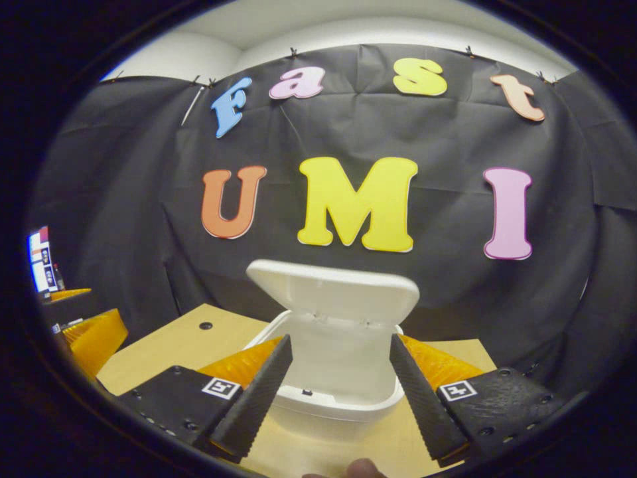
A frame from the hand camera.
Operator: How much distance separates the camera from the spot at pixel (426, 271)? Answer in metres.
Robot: ~0.526 m
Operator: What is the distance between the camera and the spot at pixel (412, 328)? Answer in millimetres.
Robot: ~573 mm
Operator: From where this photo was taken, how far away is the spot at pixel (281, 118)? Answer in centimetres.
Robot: ~65.1 cm
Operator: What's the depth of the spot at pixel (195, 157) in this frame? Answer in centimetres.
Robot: ~78.1 cm
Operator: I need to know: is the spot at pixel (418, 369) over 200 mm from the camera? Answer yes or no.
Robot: no
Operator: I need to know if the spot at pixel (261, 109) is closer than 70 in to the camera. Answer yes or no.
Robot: yes
